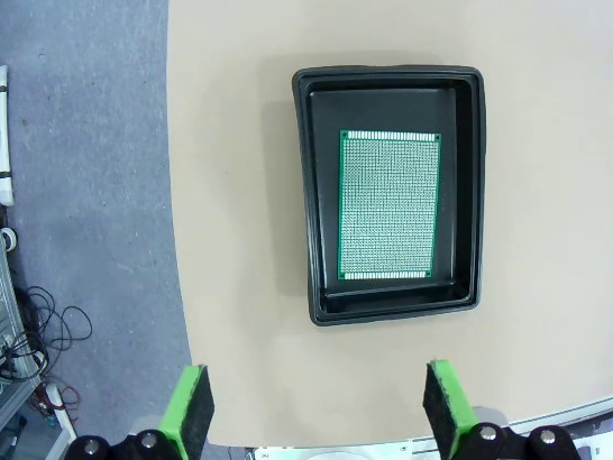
- Depth estimate for point x=263, y=109, please.
- Measured from the camera, point x=263, y=109 is 294 millimeters away.
- What's the depth to point x=481, y=119?
- The camera sees point x=481, y=119 at a depth of 272 millimeters.
- For this image, determine the depth of point x=23, y=193.
- Measured from the camera, point x=23, y=193 is 1147 millimeters away.
- How distant is point x=110, y=103 from point x=131, y=122?
- Point x=110, y=103 lies at a distance from point x=131, y=122 of about 97 millimeters.
- Kindly provide the distance between point x=23, y=193 and point x=134, y=228.
- The actual distance between point x=23, y=193 and point x=134, y=228 is close to 450 millimeters.
